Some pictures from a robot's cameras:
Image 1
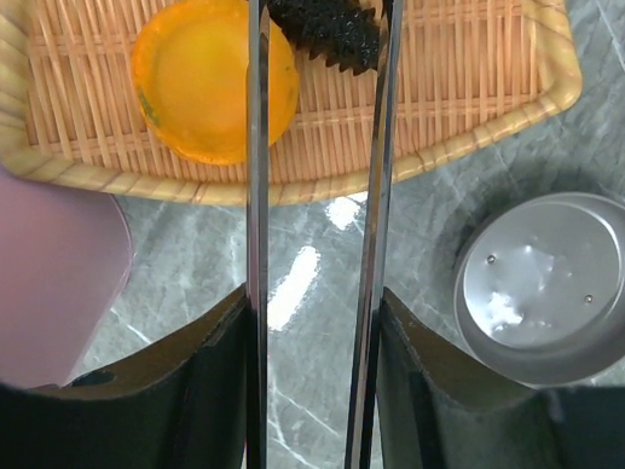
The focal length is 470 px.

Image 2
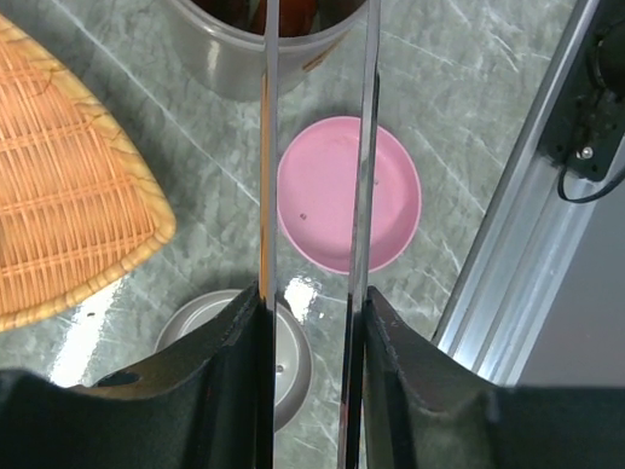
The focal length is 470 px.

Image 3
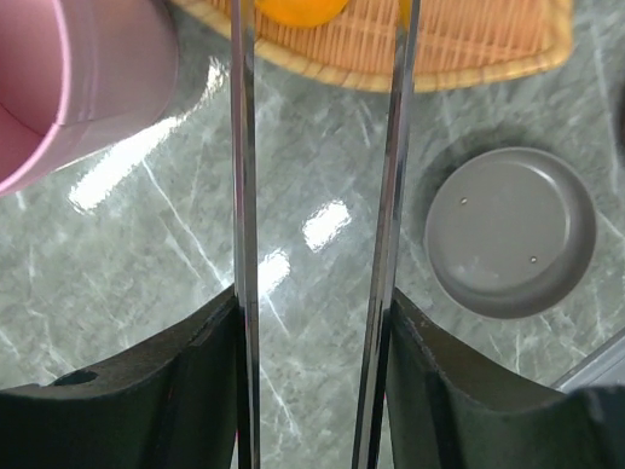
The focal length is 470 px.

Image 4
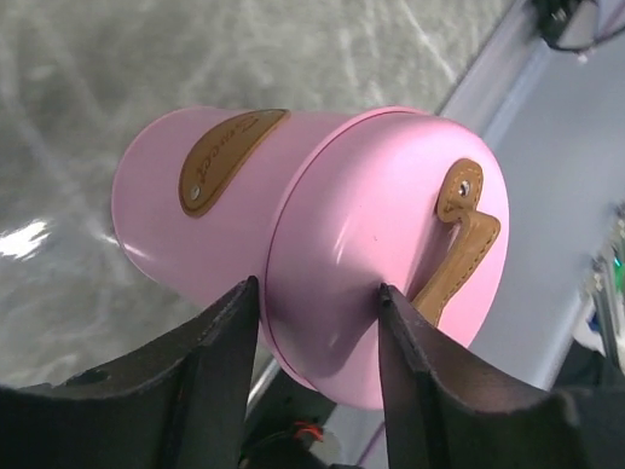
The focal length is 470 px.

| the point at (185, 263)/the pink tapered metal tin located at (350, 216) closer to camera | The pink tapered metal tin located at (350, 216). |
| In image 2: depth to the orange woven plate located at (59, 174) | 31.5 cm. |
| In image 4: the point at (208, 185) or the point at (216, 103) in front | The point at (208, 185). |
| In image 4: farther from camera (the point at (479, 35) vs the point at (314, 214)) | The point at (479, 35). |
